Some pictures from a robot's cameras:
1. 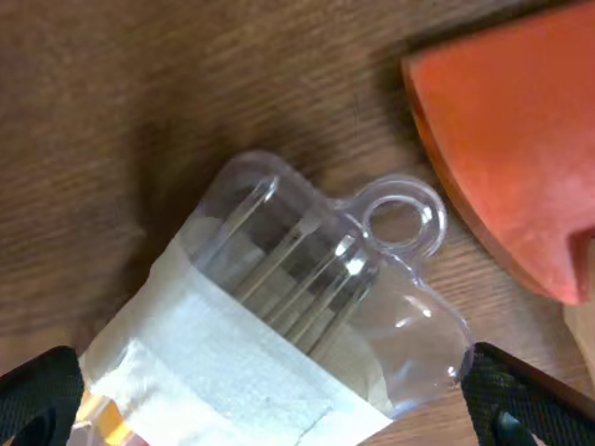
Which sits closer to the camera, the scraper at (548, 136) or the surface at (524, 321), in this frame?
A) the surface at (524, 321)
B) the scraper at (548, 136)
B
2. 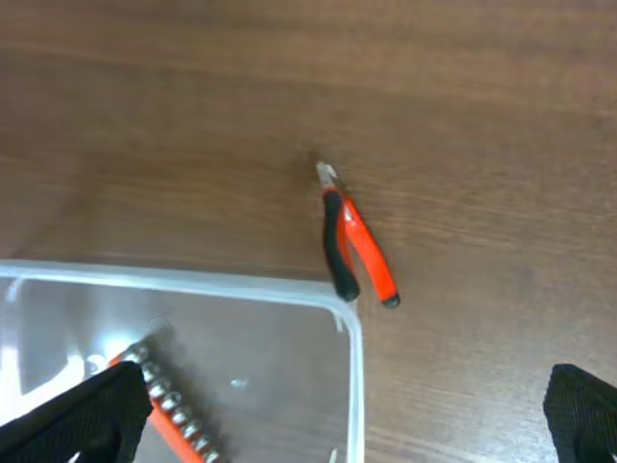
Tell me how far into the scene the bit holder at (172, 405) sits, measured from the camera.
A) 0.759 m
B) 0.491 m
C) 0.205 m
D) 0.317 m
D
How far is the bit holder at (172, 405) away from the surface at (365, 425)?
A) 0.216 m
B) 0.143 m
B
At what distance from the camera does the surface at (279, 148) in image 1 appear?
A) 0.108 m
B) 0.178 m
A
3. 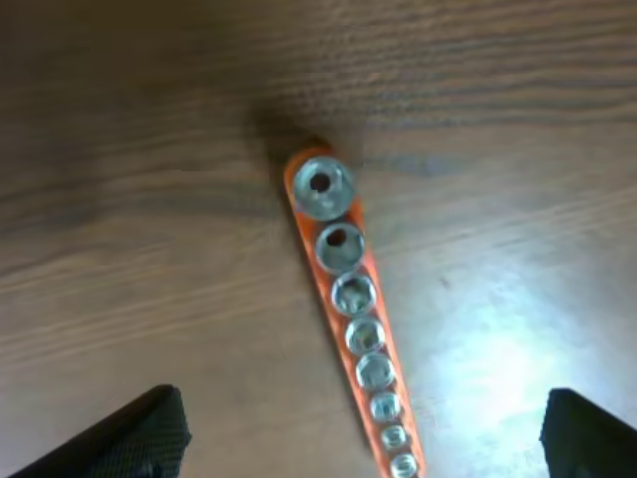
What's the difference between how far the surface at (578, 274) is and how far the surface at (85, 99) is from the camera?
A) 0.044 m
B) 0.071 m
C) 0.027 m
C
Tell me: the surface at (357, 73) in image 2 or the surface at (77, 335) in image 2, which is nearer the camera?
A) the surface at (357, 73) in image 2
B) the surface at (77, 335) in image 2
A
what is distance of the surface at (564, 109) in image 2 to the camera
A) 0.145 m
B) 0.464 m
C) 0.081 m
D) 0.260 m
D
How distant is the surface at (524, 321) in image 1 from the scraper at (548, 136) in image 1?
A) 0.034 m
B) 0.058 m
B
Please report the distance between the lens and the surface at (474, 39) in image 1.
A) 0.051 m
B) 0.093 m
B
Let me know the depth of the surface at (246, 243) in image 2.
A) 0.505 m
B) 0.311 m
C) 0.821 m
B
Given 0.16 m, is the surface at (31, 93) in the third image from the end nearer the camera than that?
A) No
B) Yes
B
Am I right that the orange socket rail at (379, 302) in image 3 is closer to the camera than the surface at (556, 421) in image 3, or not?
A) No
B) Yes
A
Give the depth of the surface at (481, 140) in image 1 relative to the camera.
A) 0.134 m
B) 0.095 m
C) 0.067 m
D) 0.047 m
B
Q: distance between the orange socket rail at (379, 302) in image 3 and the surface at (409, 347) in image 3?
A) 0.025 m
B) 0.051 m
A
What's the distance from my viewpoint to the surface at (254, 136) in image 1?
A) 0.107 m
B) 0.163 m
A
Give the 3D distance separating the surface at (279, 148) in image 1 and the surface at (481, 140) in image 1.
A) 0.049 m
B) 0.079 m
A
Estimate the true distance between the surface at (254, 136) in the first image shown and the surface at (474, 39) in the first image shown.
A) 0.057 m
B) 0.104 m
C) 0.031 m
A
